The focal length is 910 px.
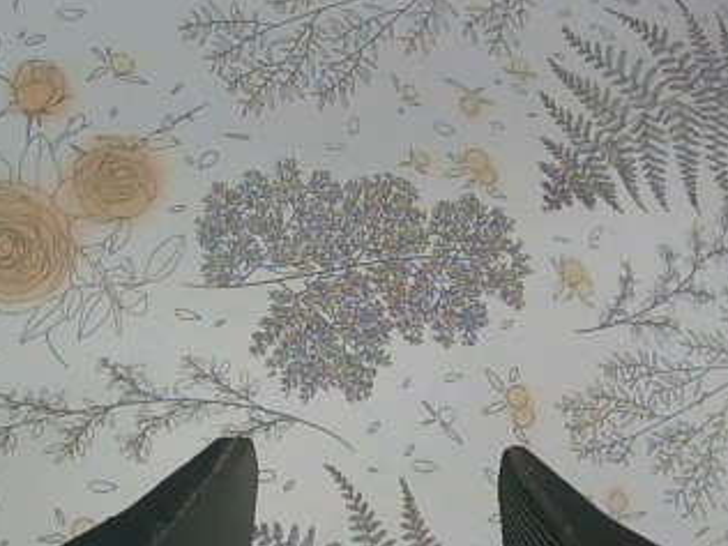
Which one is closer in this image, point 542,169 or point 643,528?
point 643,528

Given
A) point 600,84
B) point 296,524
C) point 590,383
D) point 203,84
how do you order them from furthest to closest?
point 600,84 → point 590,383 → point 203,84 → point 296,524

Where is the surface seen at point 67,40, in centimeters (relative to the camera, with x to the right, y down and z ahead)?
(-10.1, -7.8, 31.6)

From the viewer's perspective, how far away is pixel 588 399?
35.4 centimetres

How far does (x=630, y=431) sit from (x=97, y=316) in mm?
209

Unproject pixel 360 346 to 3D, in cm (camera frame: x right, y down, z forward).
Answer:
(-0.1, 2.7, 32.3)

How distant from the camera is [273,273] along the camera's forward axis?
0.319m

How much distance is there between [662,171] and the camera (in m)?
0.403

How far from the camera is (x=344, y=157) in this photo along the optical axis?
1.126 feet

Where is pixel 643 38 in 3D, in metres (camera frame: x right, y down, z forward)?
(0.129, -0.107, 0.422)

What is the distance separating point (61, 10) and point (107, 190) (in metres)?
0.066

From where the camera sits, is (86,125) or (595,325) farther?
(595,325)

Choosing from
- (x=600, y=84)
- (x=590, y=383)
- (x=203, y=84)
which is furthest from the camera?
(x=600, y=84)

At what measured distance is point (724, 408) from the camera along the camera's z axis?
37.8 centimetres

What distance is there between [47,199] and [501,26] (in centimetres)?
20.3

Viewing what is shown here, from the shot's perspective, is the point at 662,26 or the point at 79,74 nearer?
the point at 79,74

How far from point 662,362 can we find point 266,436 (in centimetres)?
17.4

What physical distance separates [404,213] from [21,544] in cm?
17.7

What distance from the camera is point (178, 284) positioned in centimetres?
30.5

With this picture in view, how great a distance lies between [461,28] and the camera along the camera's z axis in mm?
382

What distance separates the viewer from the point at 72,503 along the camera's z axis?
0.890 feet

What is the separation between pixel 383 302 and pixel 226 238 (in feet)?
0.200

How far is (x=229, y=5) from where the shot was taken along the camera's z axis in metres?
0.344
